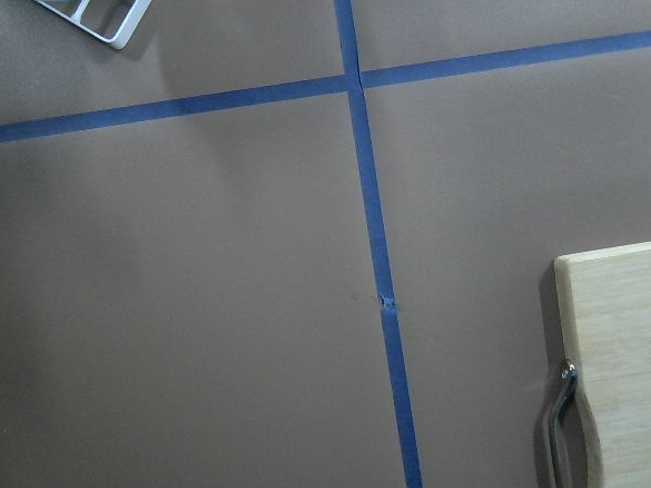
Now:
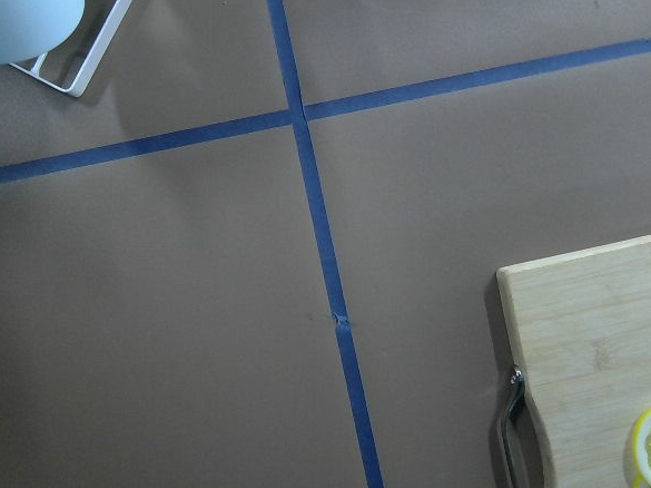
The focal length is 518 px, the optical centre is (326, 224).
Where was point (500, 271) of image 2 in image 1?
[559, 259]
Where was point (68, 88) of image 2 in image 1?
[110, 39]
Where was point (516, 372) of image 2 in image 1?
[569, 366]
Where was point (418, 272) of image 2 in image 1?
[472, 256]
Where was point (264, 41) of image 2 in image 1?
[322, 0]
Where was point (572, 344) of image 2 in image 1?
[631, 340]
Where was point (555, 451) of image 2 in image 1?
[605, 451]
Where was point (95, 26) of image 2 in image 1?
out of view
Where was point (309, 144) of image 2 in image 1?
[364, 113]
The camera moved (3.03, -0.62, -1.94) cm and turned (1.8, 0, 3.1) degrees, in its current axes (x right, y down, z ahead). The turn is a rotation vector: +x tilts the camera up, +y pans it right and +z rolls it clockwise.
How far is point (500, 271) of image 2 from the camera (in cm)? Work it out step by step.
In image 1: (559, 259)
Lens distortion: small
With the camera's turn undone = (559, 259) rotated by (-1.8, 0, -3.1) degrees = (562, 263)
Shift in x = 562 − 500 = 62 px
Pixels from centre = 562 − 326 = 236 px
Depth = (focal length × move right − pixels from centre × move ahead) ÷ shift = (518 × 3.03 − 236 × (-1.94)) ÷ 62 = (1569.54 − (-457.84)) ÷ 62 = 2027.38 ÷ 62 = 32.7 cm
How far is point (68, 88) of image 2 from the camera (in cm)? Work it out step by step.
In image 1: (110, 39)
Lens distortion: small
With the camera's turn undone = (110, 39) rotated by (-1.8, 0, -3.1) degrees = (103, 69)
Shift in x = 103 − 68 = 35 px
Pixels from centre = 103 − 326 = -223 px
Depth = (focal length × move right − pixels from centre × move ahead) ÷ shift = (518 × 3.03 − (-223) × (-1.94)) ÷ 35 = (1569.54 − 432.62) ÷ 35 = 1136.92 ÷ 35 = 32.5 cm
